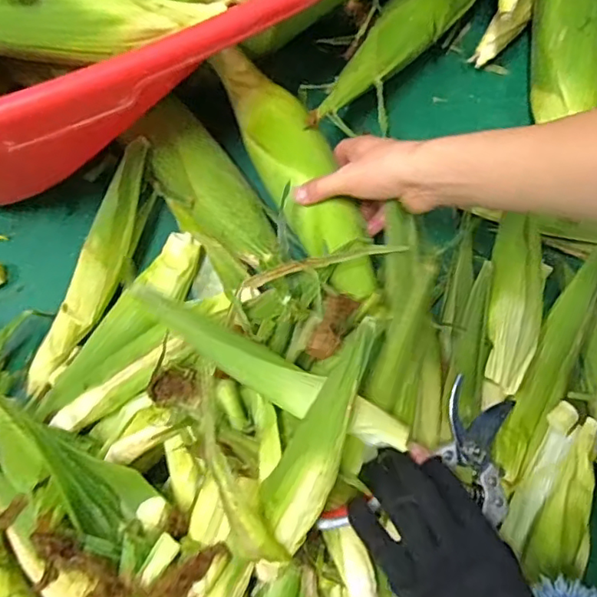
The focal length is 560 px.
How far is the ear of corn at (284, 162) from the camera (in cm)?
51.7
